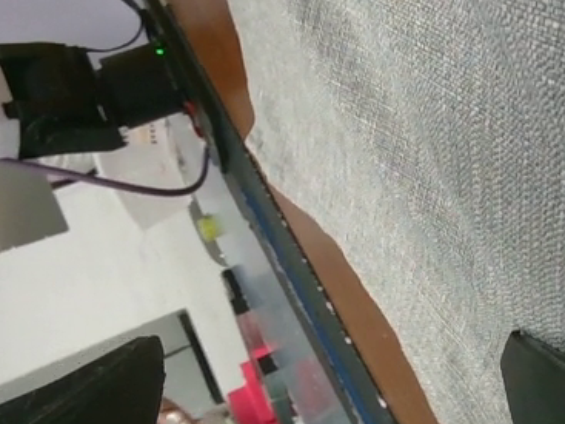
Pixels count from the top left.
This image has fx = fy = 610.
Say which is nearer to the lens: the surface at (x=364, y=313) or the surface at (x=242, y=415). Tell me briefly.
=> Looks like the surface at (x=364, y=313).
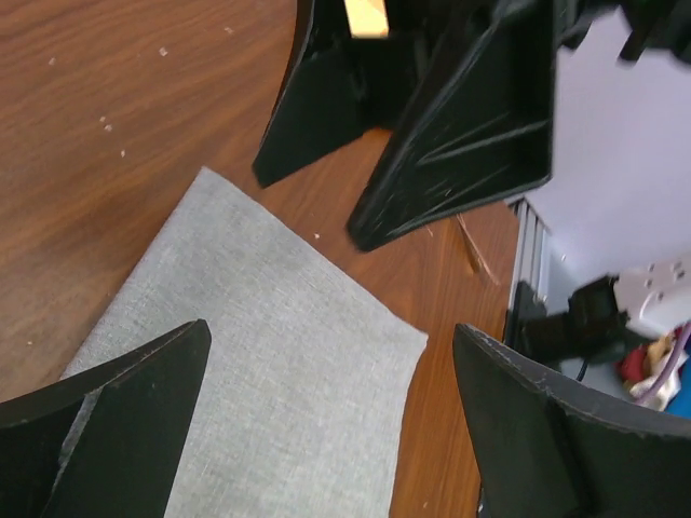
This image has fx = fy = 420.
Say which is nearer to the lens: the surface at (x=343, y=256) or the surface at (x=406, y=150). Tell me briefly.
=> Looks like the surface at (x=406, y=150).
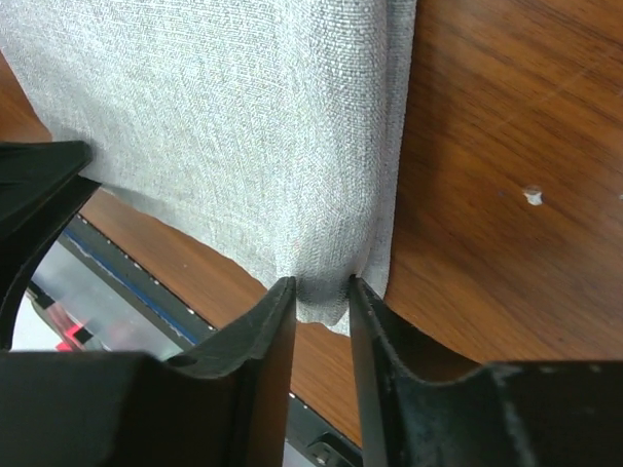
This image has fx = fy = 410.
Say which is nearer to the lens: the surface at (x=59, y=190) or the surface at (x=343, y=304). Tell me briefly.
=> Looks like the surface at (x=343, y=304).
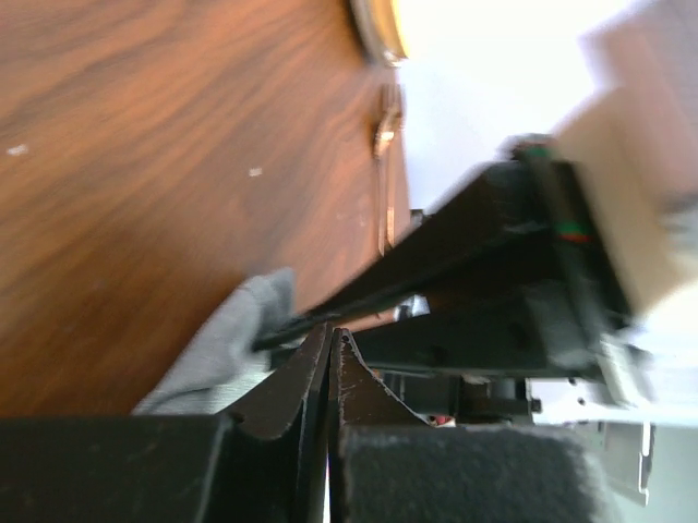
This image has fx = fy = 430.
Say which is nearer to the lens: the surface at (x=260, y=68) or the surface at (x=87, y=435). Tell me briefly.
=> Looks like the surface at (x=87, y=435).
